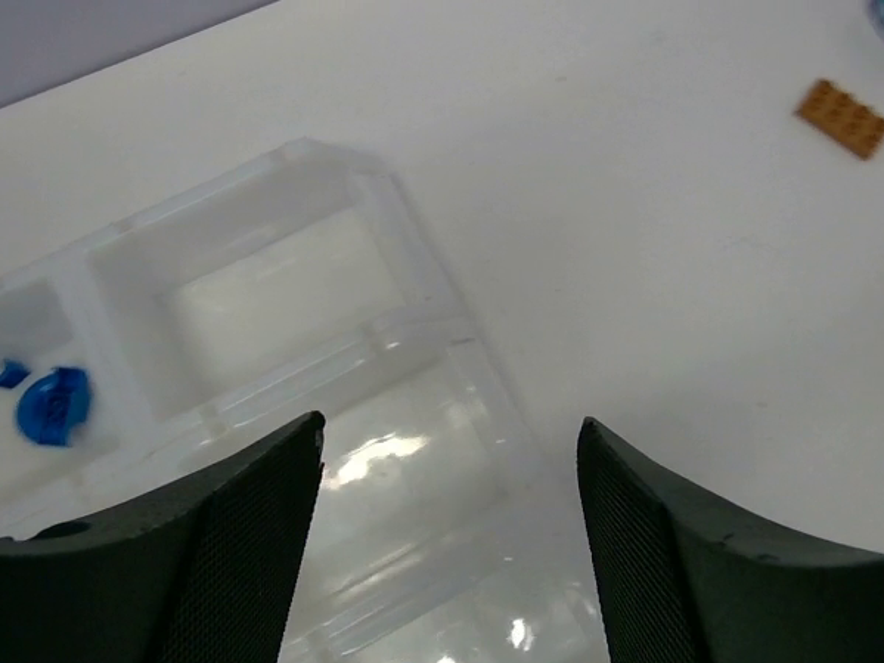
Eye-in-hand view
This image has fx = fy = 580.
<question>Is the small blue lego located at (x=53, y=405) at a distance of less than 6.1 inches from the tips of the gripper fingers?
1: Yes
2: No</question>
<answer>2: No</answer>
